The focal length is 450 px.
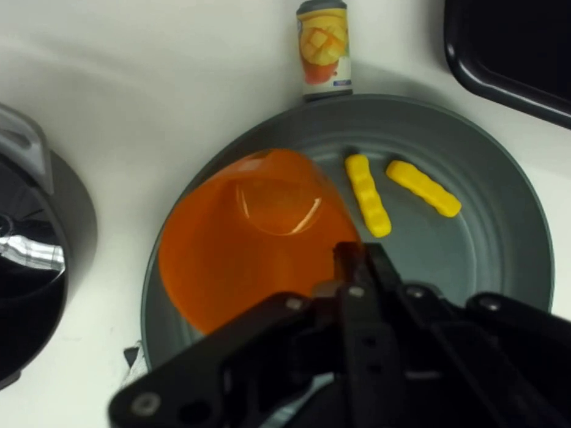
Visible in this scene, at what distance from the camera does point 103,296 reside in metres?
0.265

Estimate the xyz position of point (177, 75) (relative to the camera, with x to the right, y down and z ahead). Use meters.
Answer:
(-0.060, -0.077, 0.246)

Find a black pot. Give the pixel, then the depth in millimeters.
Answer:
(77, 207), 222 millimeters

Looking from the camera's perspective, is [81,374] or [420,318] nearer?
[420,318]

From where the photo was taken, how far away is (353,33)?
259 millimetres

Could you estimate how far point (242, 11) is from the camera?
0.807 ft

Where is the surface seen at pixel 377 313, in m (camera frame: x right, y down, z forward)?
(0.024, 0.026, 0.116)

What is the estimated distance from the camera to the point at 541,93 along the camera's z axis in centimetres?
25.4

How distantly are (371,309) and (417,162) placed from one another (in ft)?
0.603

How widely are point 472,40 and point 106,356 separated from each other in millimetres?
290

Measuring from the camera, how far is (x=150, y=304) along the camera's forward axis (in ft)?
0.810

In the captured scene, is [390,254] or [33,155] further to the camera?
[390,254]

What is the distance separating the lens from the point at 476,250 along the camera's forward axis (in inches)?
12.03

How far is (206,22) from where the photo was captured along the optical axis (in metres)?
0.244

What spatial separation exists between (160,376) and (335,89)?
19.9cm

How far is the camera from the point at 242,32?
24.8 centimetres

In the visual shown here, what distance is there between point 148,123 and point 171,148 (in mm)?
18

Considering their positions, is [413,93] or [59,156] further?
[413,93]
